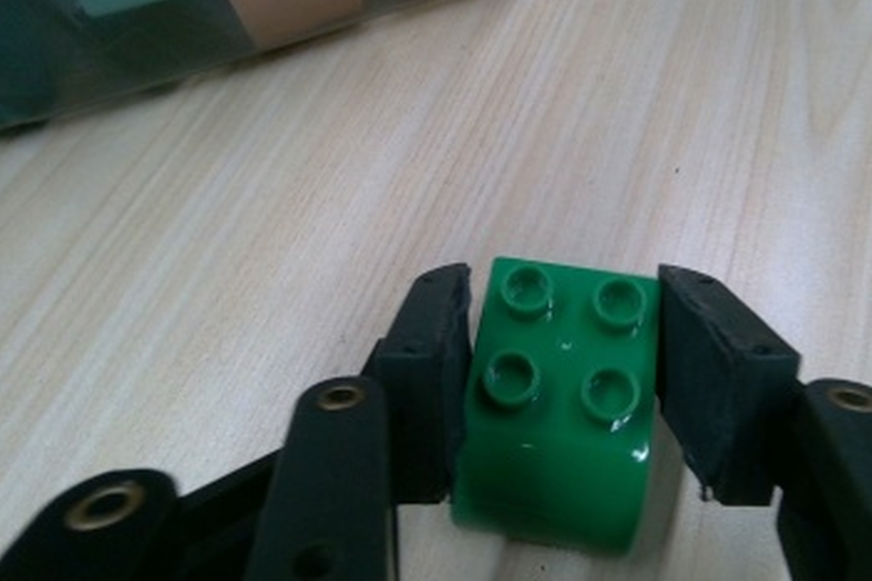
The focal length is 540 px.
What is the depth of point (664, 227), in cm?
12.7
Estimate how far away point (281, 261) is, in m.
0.127
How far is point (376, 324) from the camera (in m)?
0.119
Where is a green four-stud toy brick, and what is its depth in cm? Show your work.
Pixel: (560, 400)
Endpoints: (542, 542), (581, 269)
Apparent span = sqrt((581 - 542)^2 + (542 - 269)^2) = 276 px
Physical span ≈ 4.4 cm
Depth = focal length * physical span / apparent span = 540 * 4.4 / 276 = 8.6 cm
